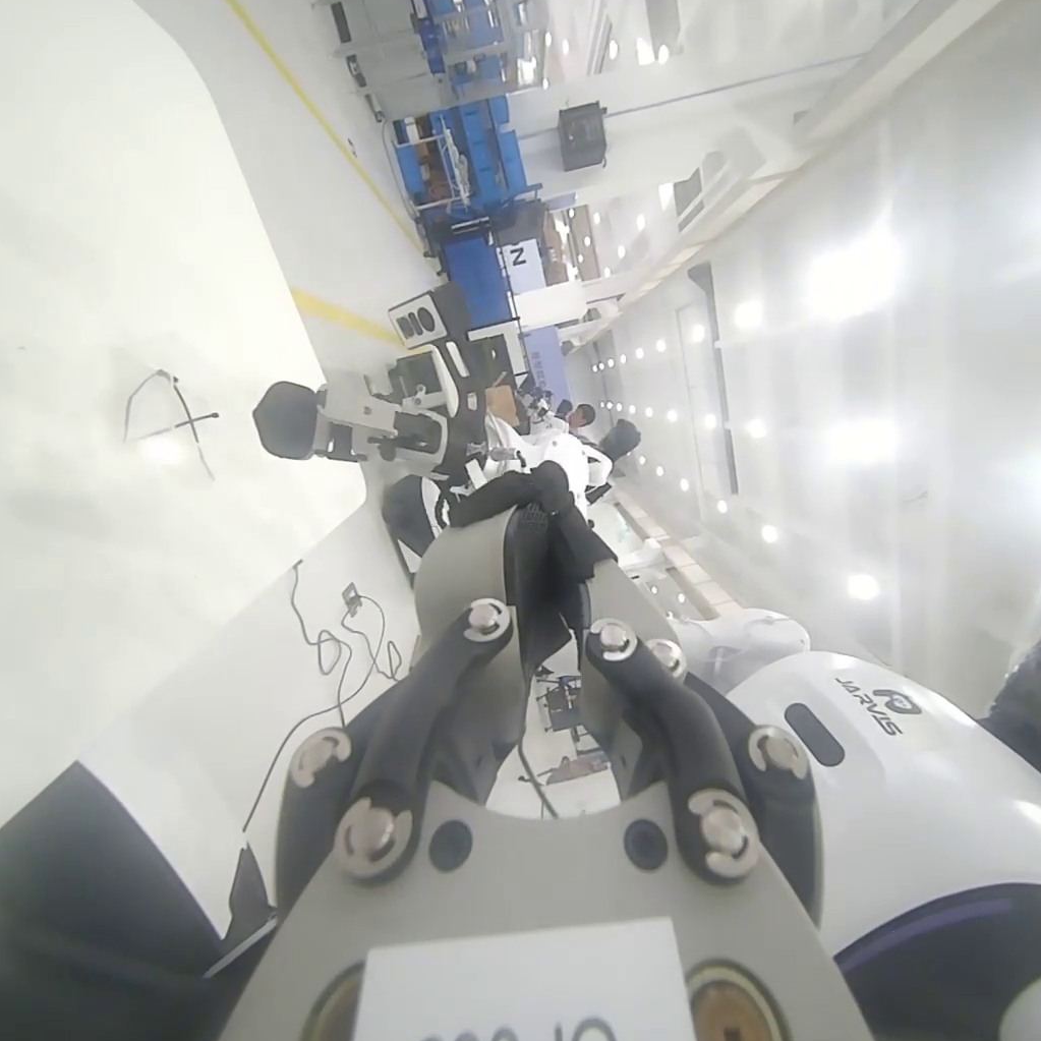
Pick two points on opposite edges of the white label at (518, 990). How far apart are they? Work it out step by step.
Physical size ≈ 3.4 cm
Edge pixels: (362, 990), (685, 990)
Size in the image = 685 − 362 = 323 px
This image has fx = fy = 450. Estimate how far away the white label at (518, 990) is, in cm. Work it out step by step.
Depth = focal length × physical size / size in the image = 450 × 3.4 / 323 = 4.7 cm
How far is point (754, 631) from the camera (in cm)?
60.2
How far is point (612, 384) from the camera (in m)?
7.609
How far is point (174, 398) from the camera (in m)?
0.400
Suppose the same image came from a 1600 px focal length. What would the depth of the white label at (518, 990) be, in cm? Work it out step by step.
Depth = focal length × physical size / size in the image = 1600 × 3.4 / 323 = 16.8 cm
